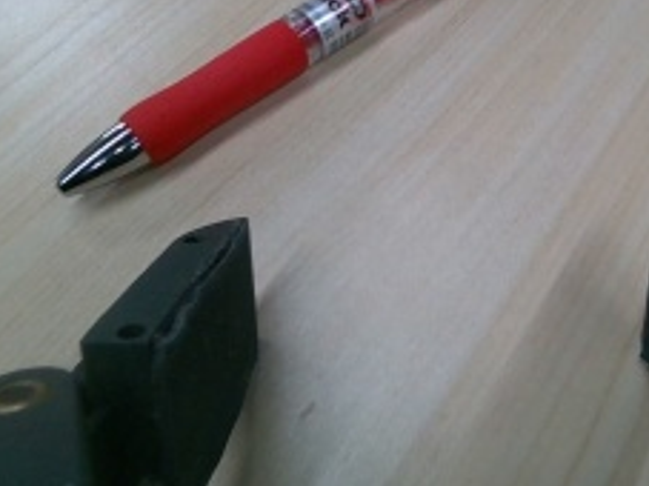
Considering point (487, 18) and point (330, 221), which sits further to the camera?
point (487, 18)

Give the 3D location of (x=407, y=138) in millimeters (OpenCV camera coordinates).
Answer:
(17, -21, 125)

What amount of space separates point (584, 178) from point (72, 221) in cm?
9.9

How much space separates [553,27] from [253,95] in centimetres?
7.1

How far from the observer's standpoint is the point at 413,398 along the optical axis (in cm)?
10.0

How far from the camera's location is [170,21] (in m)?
0.146

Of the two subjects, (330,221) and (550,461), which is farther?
(330,221)

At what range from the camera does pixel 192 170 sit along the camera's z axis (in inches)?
4.92

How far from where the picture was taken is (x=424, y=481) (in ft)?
0.308

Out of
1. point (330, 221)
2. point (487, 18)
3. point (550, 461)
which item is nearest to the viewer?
point (550, 461)

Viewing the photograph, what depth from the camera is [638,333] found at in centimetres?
10.1

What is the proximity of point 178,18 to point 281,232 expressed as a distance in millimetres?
64

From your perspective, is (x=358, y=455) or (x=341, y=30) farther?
(x=341, y=30)

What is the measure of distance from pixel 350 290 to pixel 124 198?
0.157ft

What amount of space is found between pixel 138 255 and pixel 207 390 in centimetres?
5.0

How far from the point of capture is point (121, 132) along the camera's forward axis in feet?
0.395

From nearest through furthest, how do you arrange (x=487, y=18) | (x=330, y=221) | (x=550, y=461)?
(x=550, y=461) < (x=330, y=221) < (x=487, y=18)

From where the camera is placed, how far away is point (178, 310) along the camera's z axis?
70mm

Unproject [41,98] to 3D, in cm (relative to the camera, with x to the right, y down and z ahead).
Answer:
(-6.0, -3.1, 13.7)

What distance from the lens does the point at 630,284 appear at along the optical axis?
4.17 inches

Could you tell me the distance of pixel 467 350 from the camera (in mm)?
103

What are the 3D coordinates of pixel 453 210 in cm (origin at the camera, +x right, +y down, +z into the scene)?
(2.5, -0.6, 11.6)

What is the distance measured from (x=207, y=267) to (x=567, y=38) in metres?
0.103
